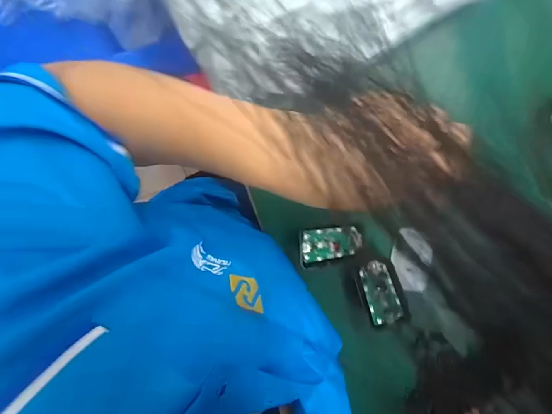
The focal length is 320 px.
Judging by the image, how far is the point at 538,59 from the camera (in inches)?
20.22

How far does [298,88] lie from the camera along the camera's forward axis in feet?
1.03

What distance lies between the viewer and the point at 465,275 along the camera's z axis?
56.4 cm

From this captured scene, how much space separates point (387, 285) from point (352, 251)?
0.165 ft

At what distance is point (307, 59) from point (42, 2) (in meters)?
0.46

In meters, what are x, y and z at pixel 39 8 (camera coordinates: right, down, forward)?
(-0.343, -0.292, 0.510)

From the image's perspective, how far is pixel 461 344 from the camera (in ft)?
1.66

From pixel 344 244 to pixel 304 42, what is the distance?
0.20m

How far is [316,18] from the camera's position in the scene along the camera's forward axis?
0.28 meters

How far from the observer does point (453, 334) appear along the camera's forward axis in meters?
0.51

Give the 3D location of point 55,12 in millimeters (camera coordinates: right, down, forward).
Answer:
(-328, -293, 520)

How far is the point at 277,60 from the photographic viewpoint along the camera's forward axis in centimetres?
30.3

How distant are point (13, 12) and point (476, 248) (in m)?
0.90

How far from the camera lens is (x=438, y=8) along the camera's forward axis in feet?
0.89

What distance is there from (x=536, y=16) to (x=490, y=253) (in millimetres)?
409

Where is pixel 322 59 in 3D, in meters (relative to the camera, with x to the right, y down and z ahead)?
(0.044, -0.136, 0.296)

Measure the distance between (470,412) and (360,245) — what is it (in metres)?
0.24

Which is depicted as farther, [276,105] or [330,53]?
[276,105]

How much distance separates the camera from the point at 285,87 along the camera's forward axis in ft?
1.03
